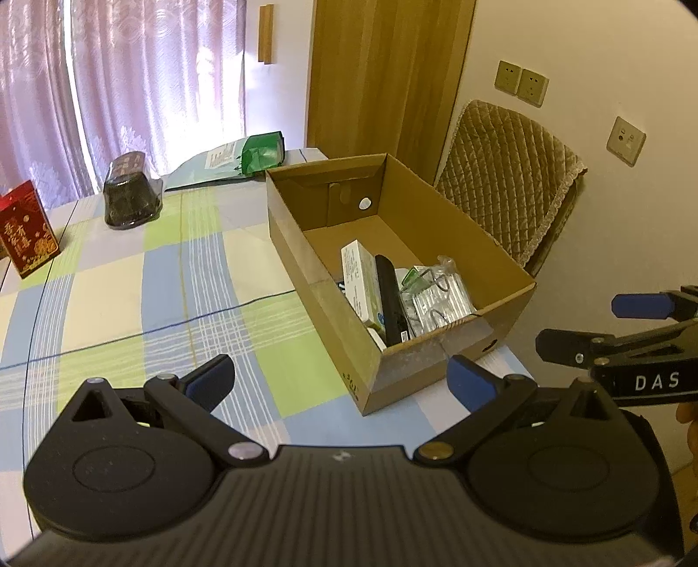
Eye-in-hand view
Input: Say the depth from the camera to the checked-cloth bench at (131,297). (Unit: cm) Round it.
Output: 41 cm from the camera.
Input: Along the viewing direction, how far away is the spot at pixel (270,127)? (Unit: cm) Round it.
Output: Roughly 109 cm.
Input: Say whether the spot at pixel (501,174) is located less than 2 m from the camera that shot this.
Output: Yes
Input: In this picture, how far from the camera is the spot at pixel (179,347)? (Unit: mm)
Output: Around 370 mm.
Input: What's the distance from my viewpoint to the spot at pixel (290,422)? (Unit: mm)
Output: Approximately 322 mm.
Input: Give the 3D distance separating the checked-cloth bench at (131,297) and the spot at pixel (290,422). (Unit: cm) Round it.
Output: 30 cm
